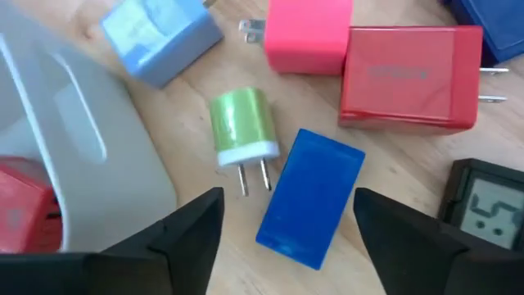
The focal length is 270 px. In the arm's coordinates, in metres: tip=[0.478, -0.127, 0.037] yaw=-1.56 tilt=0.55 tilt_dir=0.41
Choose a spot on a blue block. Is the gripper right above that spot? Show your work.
Blue block: at (311, 197)
Going straight down, the gripper lands at: (292, 195)
Error right in the image ≈ 0.008 m
Error up in the image ≈ 0.000 m
Image right, in the arm's axes = (cos(yaw), sin(yaw)) = (cos(-1.56), sin(-1.56)) = (0.011, -1.000)
Image up, in the arm's axes = (-sin(yaw), cos(yaw)) = (1.000, 0.011)
Move = error right × image right + error up × image up = 0.008 × (0.011, -1.000) + 0.000 × (1.000, 0.011) = (0.000, -0.008) m
Goal = tip + move = (0.478, -0.127) + (0.000, -0.008) = (0.478, -0.135) m
Length of the move = √(0.000² + (-0.008)²) = 0.008 m
Lined up (within 0.02 m)? 0.008 < 0.02, so yes
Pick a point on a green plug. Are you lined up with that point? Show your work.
Green plug: at (239, 123)
Going straight down, the gripper lands at: (292, 195)
Error right in the image ≈ -0.023 m
Error up in the image ≈ 0.033 m
Image right, in the arm's axes = (cos(yaw), sin(yaw)) = (cos(-1.56), sin(-1.56)) = (0.011, -1.000)
Image up, in the arm's axes = (-sin(yaw), cos(yaw)) = (1.000, 0.011)
Move = error right × image right + error up × image up = -0.023 × (0.011, -1.000) + 0.033 × (1.000, 0.011) = (0.033, 0.023) m
Goal = tip + move = (0.478, -0.127) + (0.033, 0.023) = (0.511, -0.104) m
Length of the move = √(0.033² + 0.023²) = 0.040 m
Lined up (within 0.02 m)? 0.040 ≥ 0.02, so no
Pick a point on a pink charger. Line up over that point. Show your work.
Pink charger: at (307, 34)
Going straight down, the gripper lands at: (292, 195)
Error right in the image ≈ 0.010 m
Error up in the image ≈ 0.072 m
Image right, in the arm's axes = (cos(yaw), sin(yaw)) = (cos(-1.56), sin(-1.56)) = (0.011, -1.000)
Image up, in the arm's axes = (-sin(yaw), cos(yaw)) = (1.000, 0.011)
Move = error right × image right + error up × image up = 0.010 × (0.011, -1.000) + 0.072 × (1.000, 0.011) = (0.072, -0.009) m
Goal = tip + move = (0.478, -0.127) + (0.072, -0.009) = (0.550, -0.136) m
Length of the move = √(0.072² + (-0.009)²) = 0.073 m
Lined up already (within 0.02 m)? 0.073 ≥ 0.02, so no
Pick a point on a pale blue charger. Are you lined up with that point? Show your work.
Pale blue charger: at (160, 37)
Going straight down, the gripper lands at: (292, 195)
Error right in the image ≈ -0.067 m
Error up in the image ≈ 0.083 m
Image right, in the arm's axes = (cos(yaw), sin(yaw)) = (cos(-1.56), sin(-1.56)) = (0.011, -1.000)
Image up, in the arm's axes = (-sin(yaw), cos(yaw)) = (1.000, 0.011)
Move = error right × image right + error up × image up = -0.067 × (0.011, -1.000) + 0.083 × (1.000, 0.011) = (0.082, 0.068) m
Goal = tip + move = (0.478, -0.127) + (0.082, 0.068) = (0.560, -0.059) m
Length of the move = √(0.082² + 0.068²) = 0.107 m
Lined up (within 0.02 m)? 0.107 ≥ 0.02, so no
